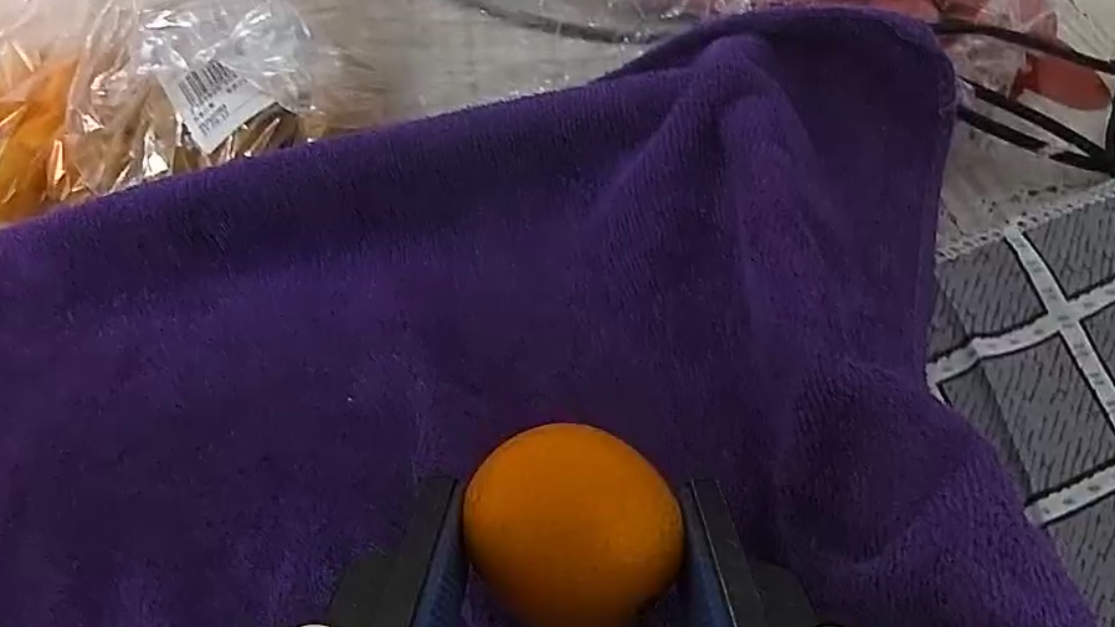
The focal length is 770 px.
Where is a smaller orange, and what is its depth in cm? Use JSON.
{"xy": [568, 523], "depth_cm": 10.1}
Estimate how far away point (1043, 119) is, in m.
0.183
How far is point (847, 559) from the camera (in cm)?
10.5
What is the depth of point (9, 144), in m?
0.219
